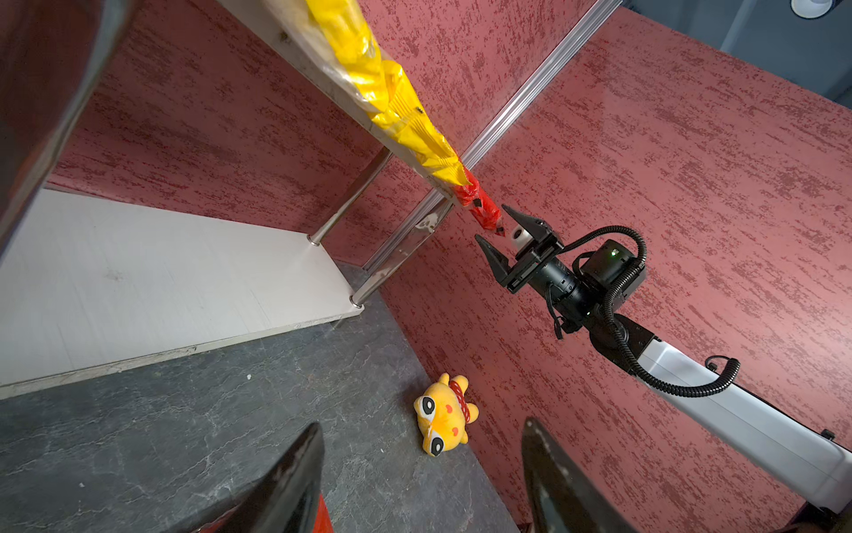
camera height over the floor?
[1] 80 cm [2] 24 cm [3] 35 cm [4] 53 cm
[3]
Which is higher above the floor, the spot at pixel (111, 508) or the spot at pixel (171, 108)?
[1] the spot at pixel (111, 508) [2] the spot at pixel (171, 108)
[2]
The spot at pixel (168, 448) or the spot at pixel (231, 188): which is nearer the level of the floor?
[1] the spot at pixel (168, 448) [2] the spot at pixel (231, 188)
[1]
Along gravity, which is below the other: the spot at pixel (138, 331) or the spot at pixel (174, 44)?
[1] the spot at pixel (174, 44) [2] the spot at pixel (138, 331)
[2]
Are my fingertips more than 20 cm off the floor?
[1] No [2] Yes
[2]
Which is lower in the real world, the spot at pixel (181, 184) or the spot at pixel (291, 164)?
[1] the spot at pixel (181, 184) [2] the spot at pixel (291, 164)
[1]
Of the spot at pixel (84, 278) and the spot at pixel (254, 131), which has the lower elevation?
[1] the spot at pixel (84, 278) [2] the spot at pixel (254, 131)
[1]
